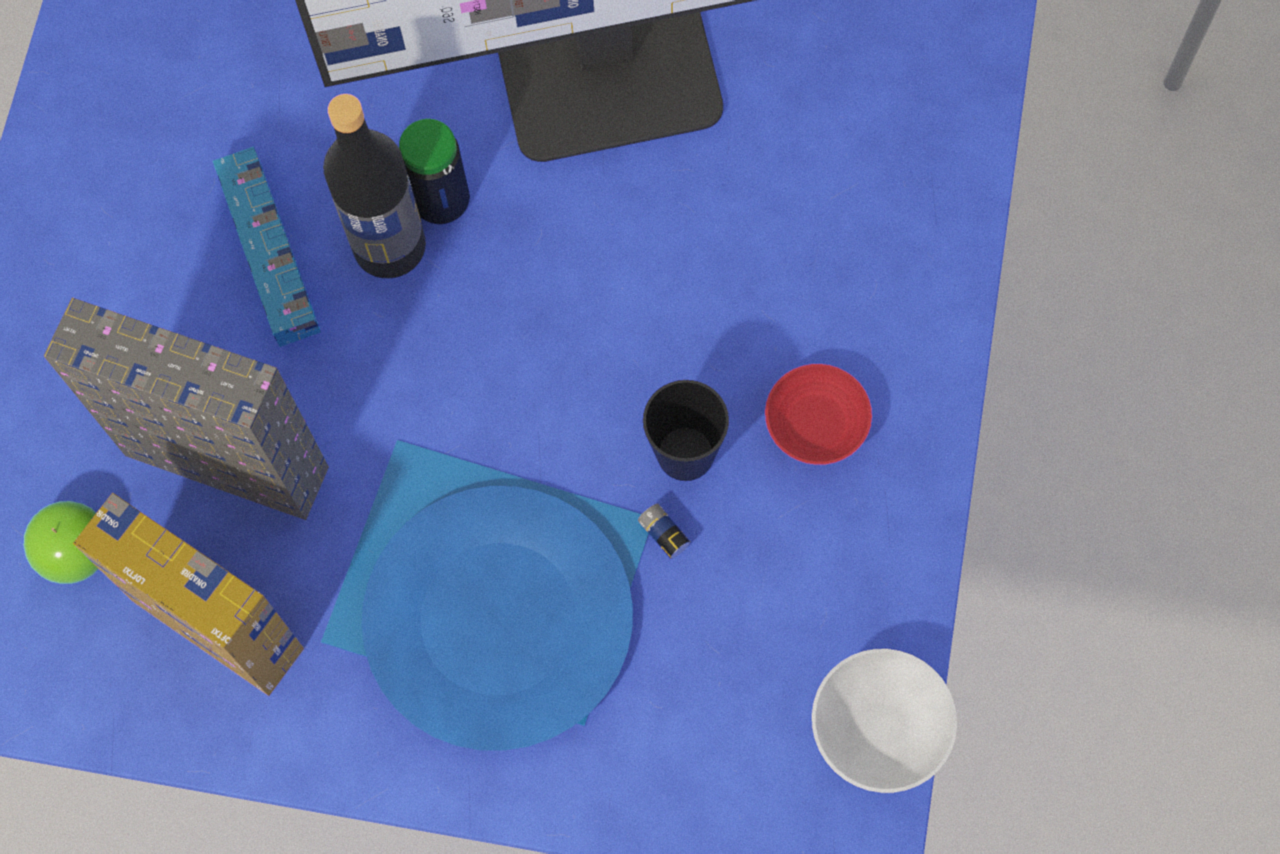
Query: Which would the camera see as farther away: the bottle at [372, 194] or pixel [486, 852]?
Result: Pixel [486, 852].
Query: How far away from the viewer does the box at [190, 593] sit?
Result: 6.0 feet.
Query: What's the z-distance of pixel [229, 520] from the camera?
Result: 6.8 feet.
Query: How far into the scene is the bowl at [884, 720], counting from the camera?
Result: 6.5 feet.
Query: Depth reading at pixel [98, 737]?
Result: 6.6 feet.
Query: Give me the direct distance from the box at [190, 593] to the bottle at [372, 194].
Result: 1.4 feet.
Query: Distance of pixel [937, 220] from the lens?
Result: 7.1 feet.
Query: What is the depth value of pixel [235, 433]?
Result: 6.0 feet.
